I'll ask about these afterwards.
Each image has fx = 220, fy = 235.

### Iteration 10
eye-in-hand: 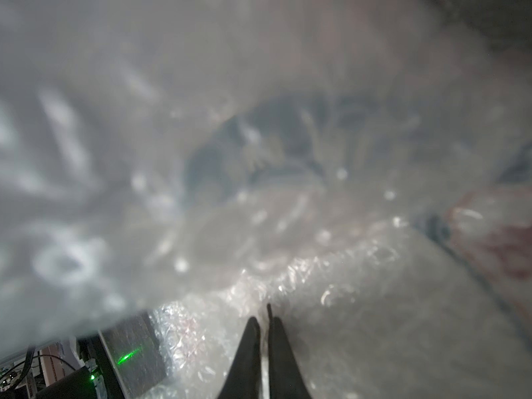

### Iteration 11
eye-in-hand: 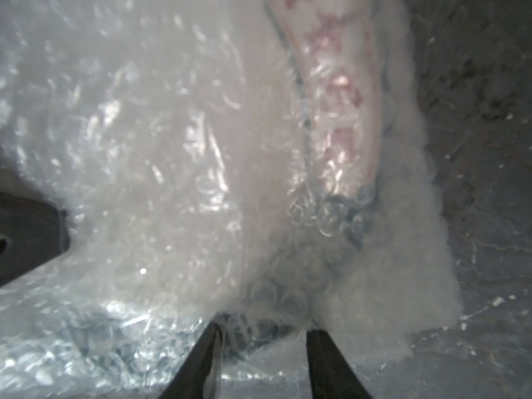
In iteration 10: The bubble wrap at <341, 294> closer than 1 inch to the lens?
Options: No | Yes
No
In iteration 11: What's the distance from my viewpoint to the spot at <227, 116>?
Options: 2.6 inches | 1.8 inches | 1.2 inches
2.6 inches

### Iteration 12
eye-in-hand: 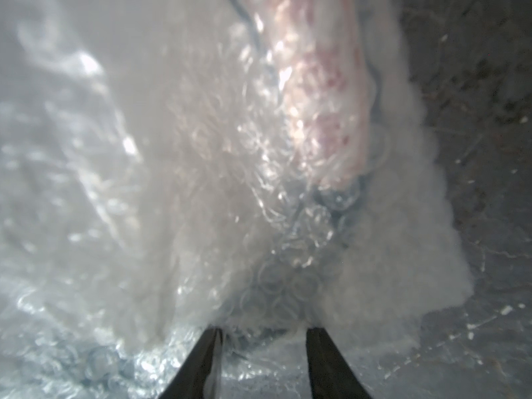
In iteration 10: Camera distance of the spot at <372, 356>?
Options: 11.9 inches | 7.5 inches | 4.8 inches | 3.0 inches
3.0 inches
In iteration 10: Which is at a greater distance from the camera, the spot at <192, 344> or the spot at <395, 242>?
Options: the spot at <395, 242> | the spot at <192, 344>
the spot at <192, 344>

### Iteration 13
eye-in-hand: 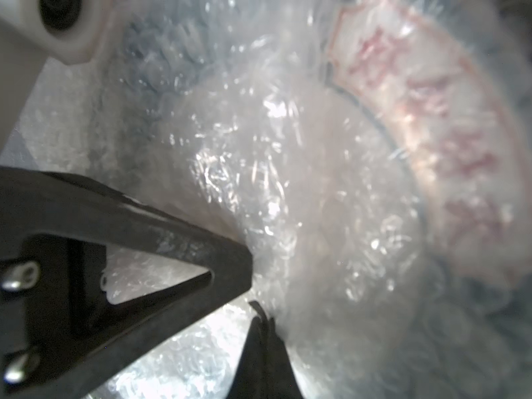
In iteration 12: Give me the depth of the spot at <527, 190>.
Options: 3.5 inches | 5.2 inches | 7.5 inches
3.5 inches
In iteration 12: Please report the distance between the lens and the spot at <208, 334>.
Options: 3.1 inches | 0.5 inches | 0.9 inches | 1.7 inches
3.1 inches
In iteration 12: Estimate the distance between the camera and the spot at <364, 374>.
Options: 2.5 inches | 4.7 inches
4.7 inches
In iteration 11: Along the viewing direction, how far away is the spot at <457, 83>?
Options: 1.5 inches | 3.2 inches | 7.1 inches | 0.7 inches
3.2 inches
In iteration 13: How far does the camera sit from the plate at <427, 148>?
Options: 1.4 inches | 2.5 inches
2.5 inches
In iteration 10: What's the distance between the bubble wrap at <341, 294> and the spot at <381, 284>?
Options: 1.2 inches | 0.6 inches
0.6 inches
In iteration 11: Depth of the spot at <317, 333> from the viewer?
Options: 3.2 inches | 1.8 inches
3.2 inches
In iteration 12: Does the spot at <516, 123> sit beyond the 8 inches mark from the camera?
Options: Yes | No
No
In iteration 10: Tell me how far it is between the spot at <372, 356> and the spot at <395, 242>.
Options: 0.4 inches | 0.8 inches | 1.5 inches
1.5 inches
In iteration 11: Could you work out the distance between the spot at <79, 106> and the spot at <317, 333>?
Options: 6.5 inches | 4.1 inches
4.1 inches
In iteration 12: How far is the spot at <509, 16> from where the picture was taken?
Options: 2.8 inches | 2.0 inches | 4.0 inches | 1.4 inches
2.8 inches
